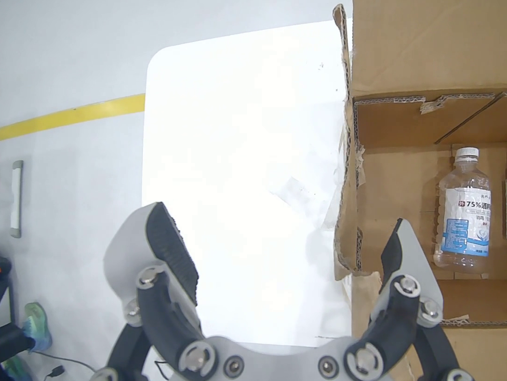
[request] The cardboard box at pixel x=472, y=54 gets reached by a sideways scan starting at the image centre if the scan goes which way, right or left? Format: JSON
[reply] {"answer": "right"}
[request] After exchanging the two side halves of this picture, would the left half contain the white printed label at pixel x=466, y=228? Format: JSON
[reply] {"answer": "yes"}
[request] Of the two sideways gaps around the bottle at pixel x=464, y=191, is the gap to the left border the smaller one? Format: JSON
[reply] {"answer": "no"}
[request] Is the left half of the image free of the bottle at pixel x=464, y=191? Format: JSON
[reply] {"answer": "yes"}
